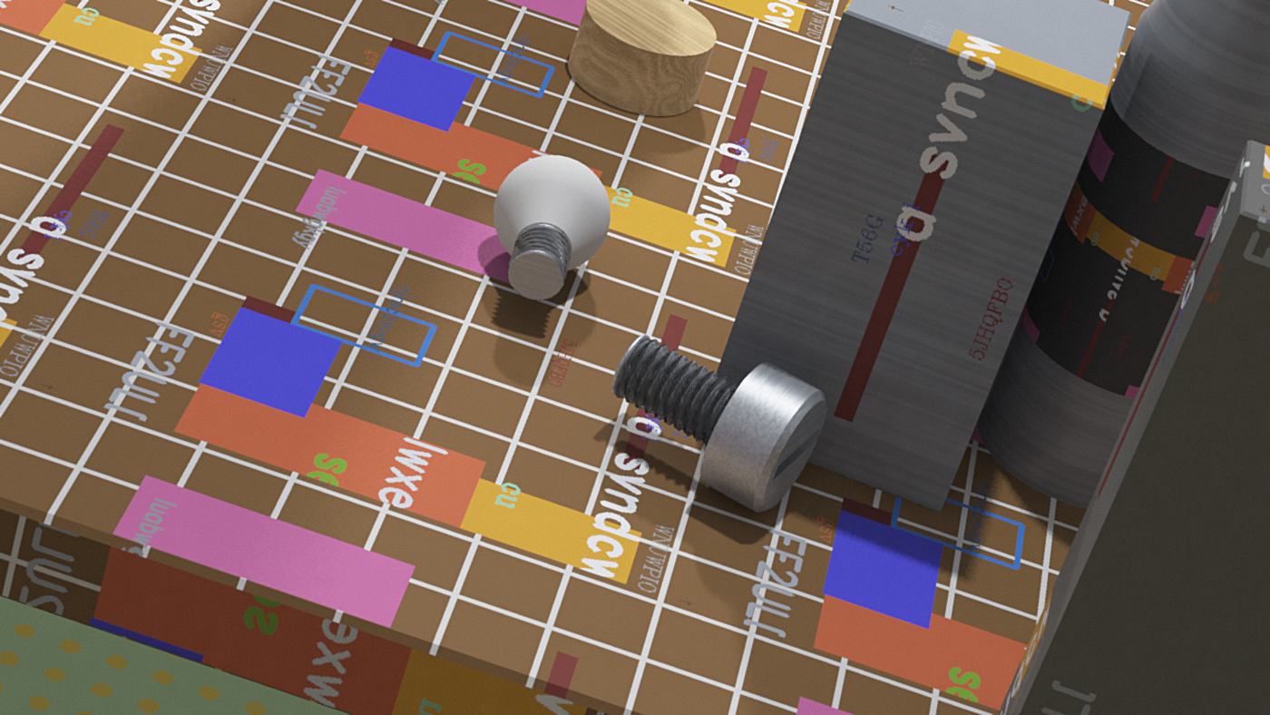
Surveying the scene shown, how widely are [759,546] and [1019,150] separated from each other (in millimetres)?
129

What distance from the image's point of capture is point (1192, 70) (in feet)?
2.949

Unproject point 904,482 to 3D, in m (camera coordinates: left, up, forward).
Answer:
(-0.077, -0.035, 0.941)

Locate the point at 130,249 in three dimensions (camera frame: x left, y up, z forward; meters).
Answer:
(0.143, 0.031, 0.941)

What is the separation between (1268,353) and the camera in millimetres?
763

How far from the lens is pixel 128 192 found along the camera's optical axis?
3.168 ft

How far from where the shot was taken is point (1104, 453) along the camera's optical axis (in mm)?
958

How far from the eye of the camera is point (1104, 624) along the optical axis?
808 millimetres

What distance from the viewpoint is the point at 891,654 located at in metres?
0.881

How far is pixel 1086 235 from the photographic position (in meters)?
0.936

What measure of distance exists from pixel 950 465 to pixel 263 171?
227 mm

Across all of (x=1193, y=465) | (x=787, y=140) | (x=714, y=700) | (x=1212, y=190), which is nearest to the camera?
(x=1193, y=465)

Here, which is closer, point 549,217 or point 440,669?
point 440,669

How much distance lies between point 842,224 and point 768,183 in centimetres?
17.3

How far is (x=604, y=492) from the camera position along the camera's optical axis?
90.6cm

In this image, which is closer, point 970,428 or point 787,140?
point 970,428

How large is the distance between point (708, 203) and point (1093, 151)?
0.530 feet
